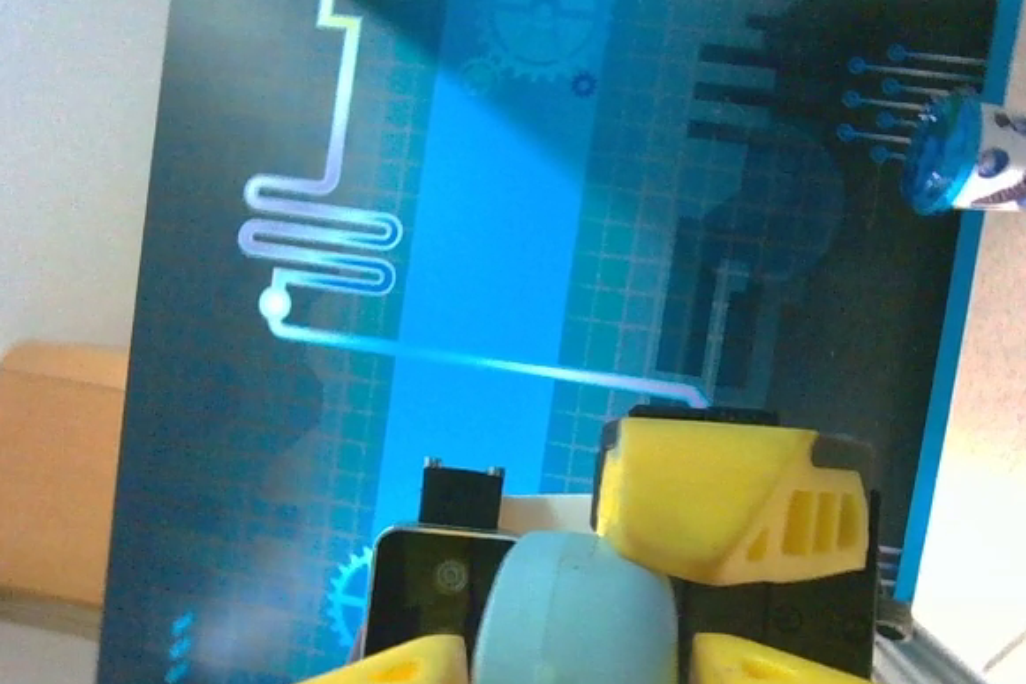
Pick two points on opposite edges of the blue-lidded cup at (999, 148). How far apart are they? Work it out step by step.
True size ≈ 7.5 cm
Endpoints: (999, 106), (999, 209)
Apparent size = 209 − 106 = 103 px
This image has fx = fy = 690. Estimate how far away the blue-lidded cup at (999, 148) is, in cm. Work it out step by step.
Distance = focal length × true size ÷ apparent size = 690 × 7.5 ÷ 103 = 50.2 cm
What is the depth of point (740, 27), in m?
0.765
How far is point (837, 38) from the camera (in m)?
0.755
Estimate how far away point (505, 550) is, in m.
0.182
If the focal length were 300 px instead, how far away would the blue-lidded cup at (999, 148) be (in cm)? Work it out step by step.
Distance = focal length × true size ÷ apparent size = 300 × 7.5 ÷ 103 = 21.8 cm
